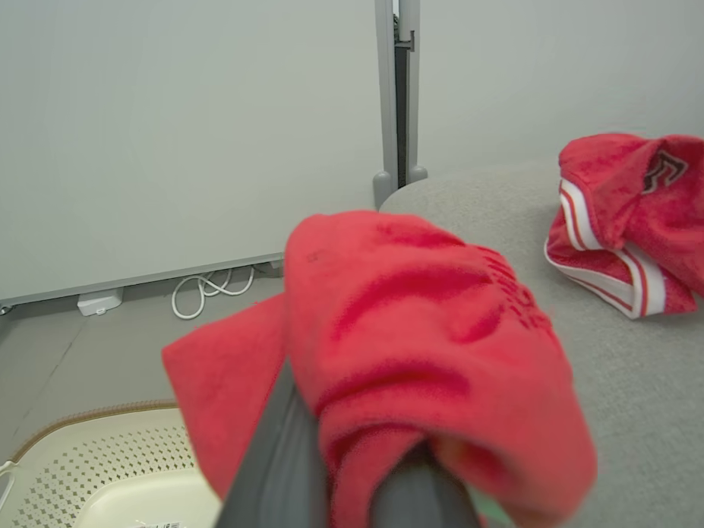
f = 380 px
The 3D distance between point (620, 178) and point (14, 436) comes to 947 millimeters.
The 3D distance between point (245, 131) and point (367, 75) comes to 251 millimeters.
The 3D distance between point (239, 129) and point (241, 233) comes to 234 millimeters.
